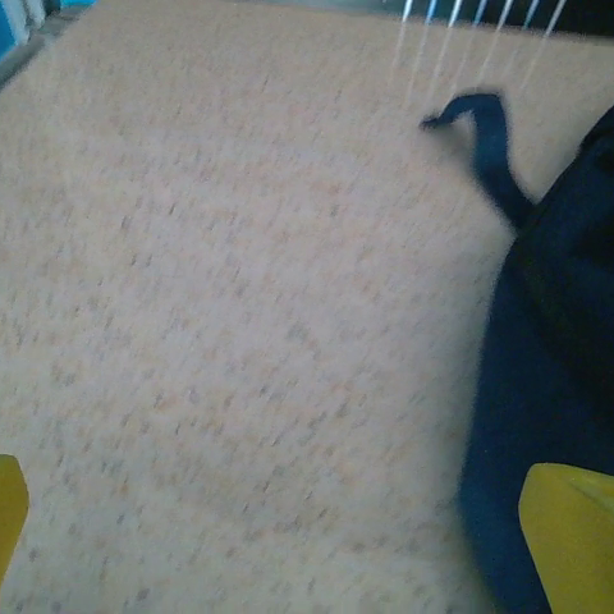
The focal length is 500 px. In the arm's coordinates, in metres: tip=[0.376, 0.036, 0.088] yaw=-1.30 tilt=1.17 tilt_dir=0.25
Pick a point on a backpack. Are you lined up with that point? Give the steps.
Backpack: at (576, 390)
Going straight down, the gripper lands at: (259, 576)
Offset right in the picture ≈ 0.093 m
Offset up in the picture ≈ 0.044 m
Picture right, in the arm's axes = (cos(yaw), sin(yaw)) = (cos(-1.30), sin(-1.30)) = (0.267, -0.964)
Picture up, in the arm's axes = (-sin(yaw), cos(yaw)) = (0.964, 0.267)
Move = offset right * picture right + offset up * picture up = 0.093 * (0.267, -0.964) + 0.044 * (0.964, 0.267) = (0.067, -0.078) m
Target = tip + move = (0.376, 0.036) + (0.067, -0.078) = (0.443, -0.042) m
Distance to move = sqrt(0.067^2 + (-0.078)^2) = 0.103 m
Lined up (within 0.02 m)? 0.103 >= 0.02, so no
